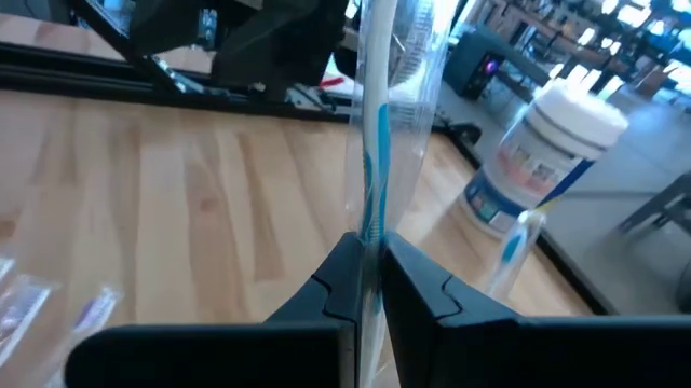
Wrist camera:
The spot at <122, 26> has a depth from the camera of 39.8 cm.
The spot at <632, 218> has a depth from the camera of 251.6 cm.
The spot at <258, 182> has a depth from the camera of 42.9 cm.
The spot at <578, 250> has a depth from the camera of 222.0 cm.
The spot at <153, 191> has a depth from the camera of 36.4 cm.
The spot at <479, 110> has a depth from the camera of 333.2 cm.
